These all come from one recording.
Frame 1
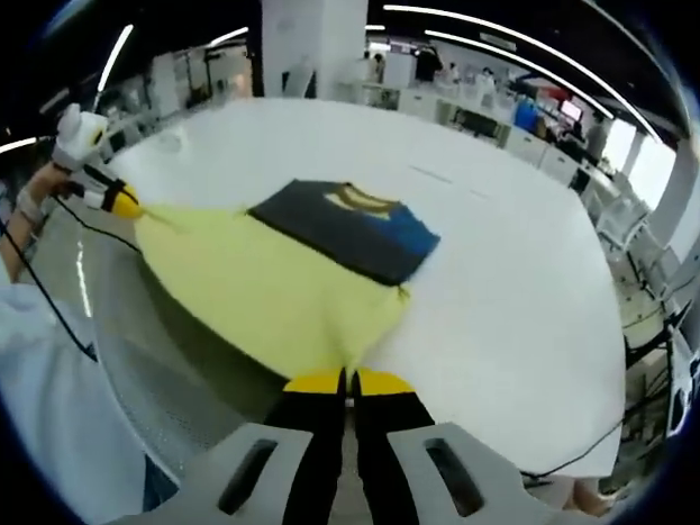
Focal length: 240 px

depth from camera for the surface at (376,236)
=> It's roughly 15.5 inches from the lens.
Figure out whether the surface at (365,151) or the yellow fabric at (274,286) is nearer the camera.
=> The yellow fabric at (274,286) is nearer.
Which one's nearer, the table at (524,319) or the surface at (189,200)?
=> The nearer one is the table at (524,319).
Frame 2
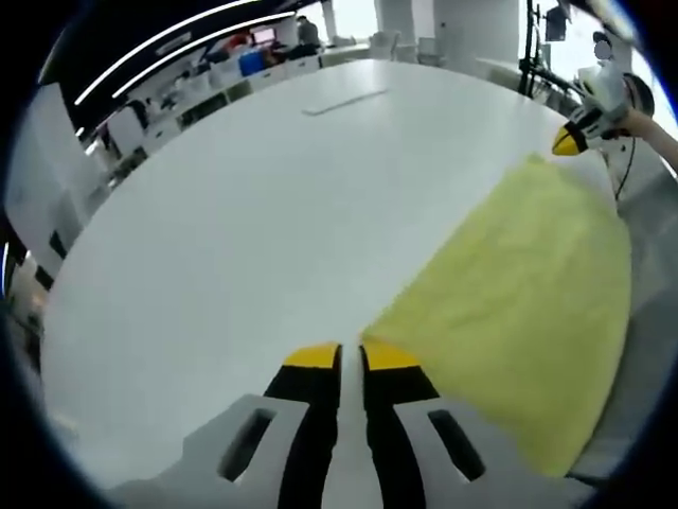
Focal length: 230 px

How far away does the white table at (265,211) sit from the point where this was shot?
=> Maybe 9.0 inches.
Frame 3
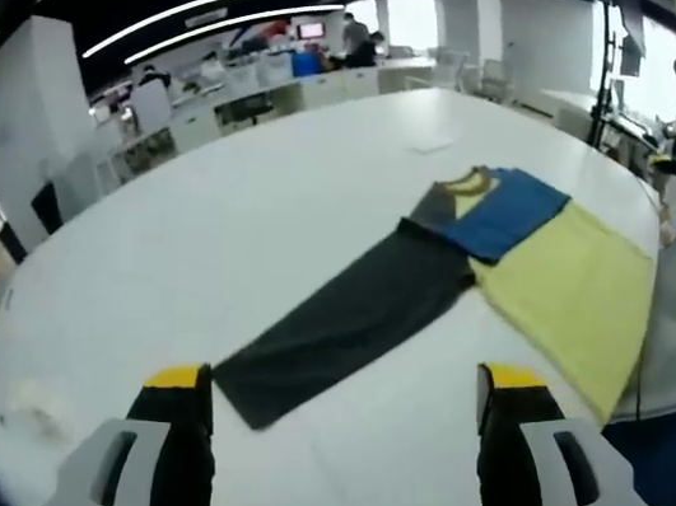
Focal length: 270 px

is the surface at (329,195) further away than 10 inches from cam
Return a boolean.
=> True
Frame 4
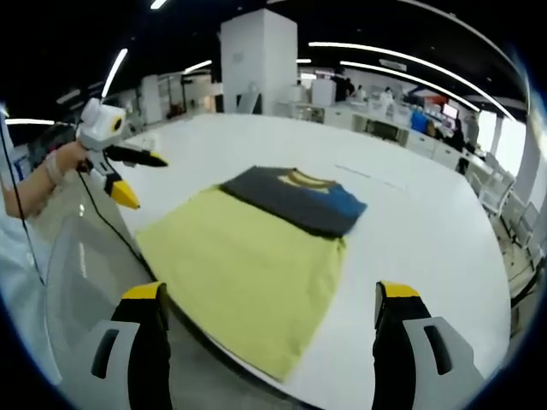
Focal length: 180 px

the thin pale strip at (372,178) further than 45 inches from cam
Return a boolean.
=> False
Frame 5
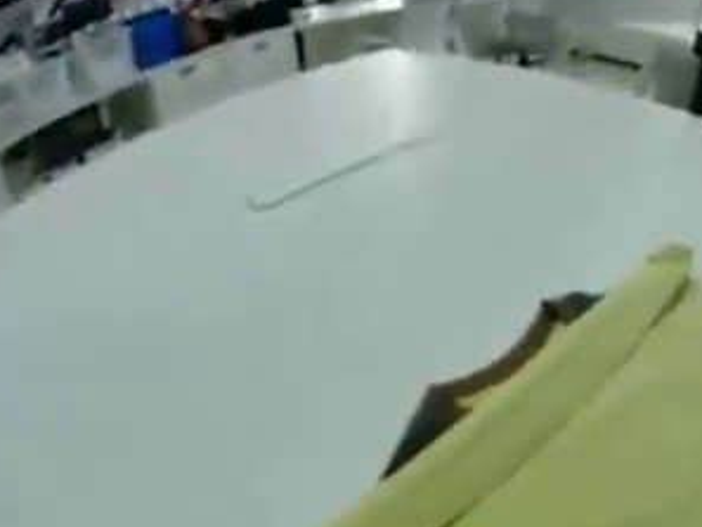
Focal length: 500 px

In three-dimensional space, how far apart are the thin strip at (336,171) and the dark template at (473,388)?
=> ~15.3 inches
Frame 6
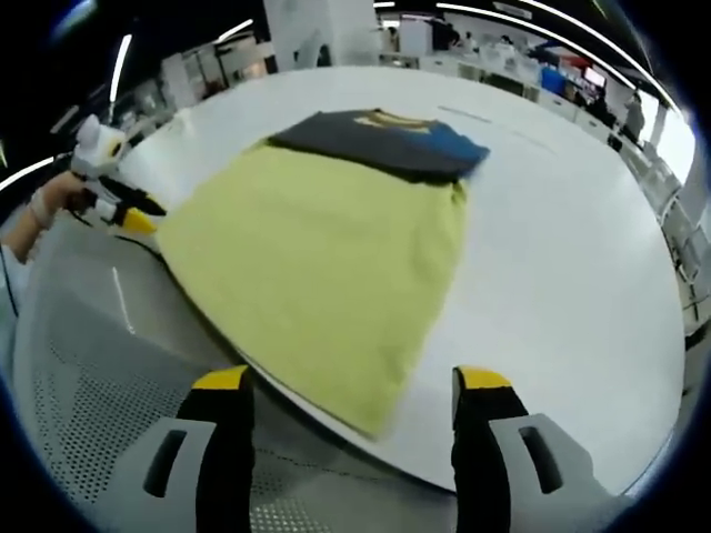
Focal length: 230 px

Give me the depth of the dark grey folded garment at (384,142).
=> Estimated at 11.9 inches.
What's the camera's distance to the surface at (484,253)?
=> Approximately 7.3 inches.
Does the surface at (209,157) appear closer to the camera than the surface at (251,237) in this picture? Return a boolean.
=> False
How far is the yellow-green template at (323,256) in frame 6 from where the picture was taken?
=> I'd estimate 7.9 inches.
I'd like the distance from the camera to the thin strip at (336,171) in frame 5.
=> I'd say 24.6 inches.
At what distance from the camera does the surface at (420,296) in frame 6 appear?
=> It's roughly 6.6 inches from the lens.
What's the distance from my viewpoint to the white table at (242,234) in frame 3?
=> Somewhere near 16.5 inches.
